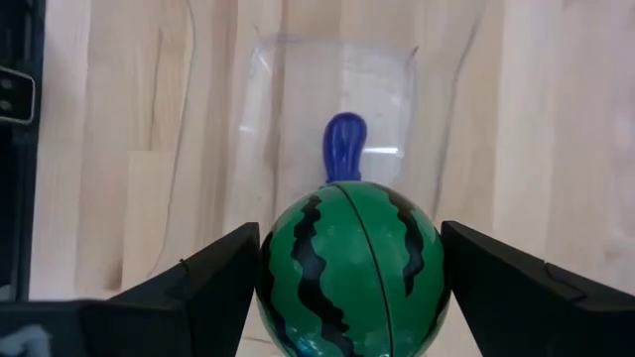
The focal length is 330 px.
What is the current distance between the fingertips and the green striped melon at column 347, row 267, in centimetres? A rough figure will do. Spell it out. Three centimetres
